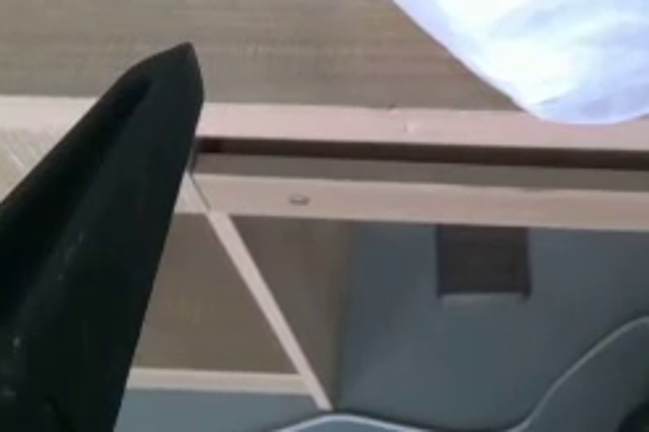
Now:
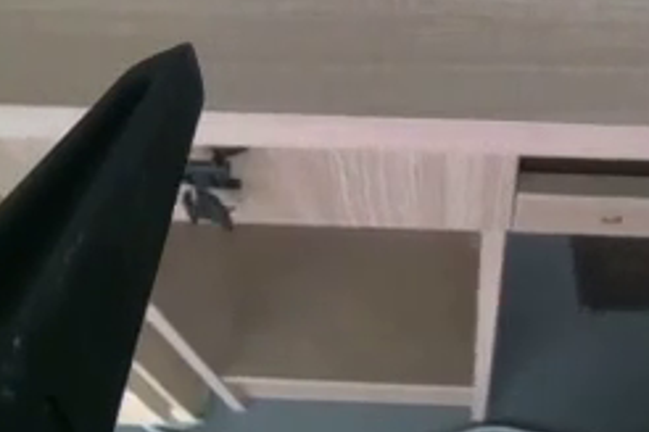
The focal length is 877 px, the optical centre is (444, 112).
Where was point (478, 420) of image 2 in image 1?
[325, 408]
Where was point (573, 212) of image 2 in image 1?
[260, 193]
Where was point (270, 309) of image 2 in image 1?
hidden
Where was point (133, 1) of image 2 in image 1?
out of view
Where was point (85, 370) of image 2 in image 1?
on the gripper
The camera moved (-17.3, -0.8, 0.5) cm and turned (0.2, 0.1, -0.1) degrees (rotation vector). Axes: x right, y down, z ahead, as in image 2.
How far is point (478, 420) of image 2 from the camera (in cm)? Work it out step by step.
In image 1: (325, 408)
Lens distortion: small
With the camera's turn undone = (325, 408) rotated by (-0.2, -0.1, 0.1) degrees = (323, 411)
Disparity in x = 323 - 478 = -155 px
Pixels from centre = 323 - 444 = -121 px
Depth = (focal length * move right - pixels from centre * move ahead) / disparity = (877 * (-17.3) - (-121) * 0.5) / (-155) = (-15172.1 - (-60.5)) / (-155) = -15111.6 / (-155) = 97.5 cm
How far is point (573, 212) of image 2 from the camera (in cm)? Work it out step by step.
In image 1: (260, 193)
Lens distortion: small
With the camera's turn undone = (260, 193) rotated by (-0.2, -0.1, 0.1) degrees = (258, 196)
Disparity in x = 258 - 573 = -315 px
Pixels from centre = 258 - 444 = -186 px
Depth = (focal length * move right - pixels from centre * move ahead) / disparity = (877 * (-17.3) - (-186) * 0.5) / (-315) = (-15172.1 - (-93)) / (-315) = -15079.1 / (-315) = 47.9 cm
